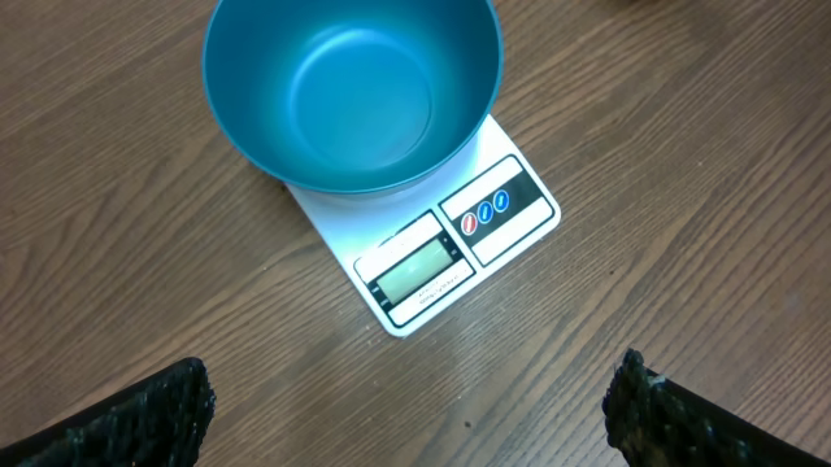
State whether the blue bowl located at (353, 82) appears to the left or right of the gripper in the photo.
left
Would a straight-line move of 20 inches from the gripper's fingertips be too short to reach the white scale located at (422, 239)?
No.
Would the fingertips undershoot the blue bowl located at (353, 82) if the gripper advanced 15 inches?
No.
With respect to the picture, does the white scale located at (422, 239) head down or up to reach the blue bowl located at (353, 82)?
up
